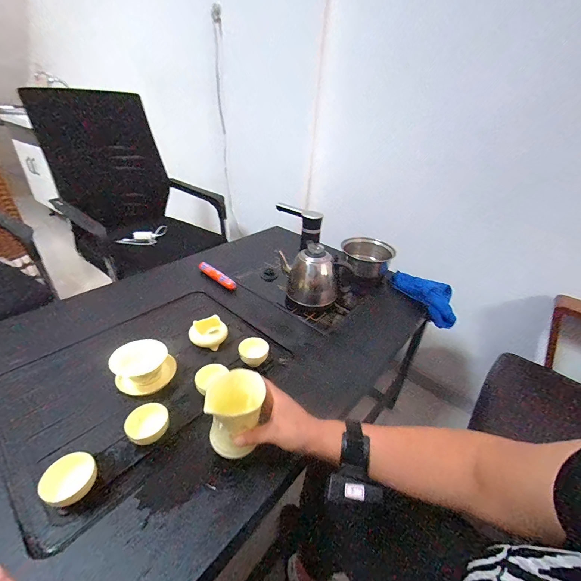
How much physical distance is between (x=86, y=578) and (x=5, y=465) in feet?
0.83

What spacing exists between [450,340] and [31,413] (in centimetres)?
115.9

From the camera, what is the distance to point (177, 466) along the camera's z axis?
0.45 meters

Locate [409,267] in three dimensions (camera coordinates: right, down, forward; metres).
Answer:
(0.467, -0.088, 1.164)

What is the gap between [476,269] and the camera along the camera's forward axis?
0.88 m

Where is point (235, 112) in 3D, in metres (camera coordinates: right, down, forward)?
(-0.267, -0.860, 1.442)

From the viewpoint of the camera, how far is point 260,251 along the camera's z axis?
3.621 feet

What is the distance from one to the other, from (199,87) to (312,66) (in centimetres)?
92.6

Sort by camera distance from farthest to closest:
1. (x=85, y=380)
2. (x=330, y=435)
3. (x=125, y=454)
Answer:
1. (x=85, y=380)
2. (x=125, y=454)
3. (x=330, y=435)

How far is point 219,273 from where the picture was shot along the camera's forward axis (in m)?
0.86

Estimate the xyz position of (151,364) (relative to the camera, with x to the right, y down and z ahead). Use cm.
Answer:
(-25.5, 13.6, 54.8)

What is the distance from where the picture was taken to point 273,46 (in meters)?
1.23

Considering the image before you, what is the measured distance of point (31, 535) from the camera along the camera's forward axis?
1.215 ft

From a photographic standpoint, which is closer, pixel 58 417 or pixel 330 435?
pixel 330 435

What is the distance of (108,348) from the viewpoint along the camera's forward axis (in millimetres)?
677

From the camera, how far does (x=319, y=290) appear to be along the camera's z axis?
0.82 m

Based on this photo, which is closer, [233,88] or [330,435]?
[330,435]

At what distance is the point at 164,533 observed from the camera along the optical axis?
1.246ft

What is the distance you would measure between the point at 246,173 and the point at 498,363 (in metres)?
1.35

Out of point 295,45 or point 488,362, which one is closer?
point 488,362

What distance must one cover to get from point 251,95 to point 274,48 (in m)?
0.22

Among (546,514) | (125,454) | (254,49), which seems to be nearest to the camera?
(546,514)

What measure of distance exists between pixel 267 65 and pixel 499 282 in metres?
1.27
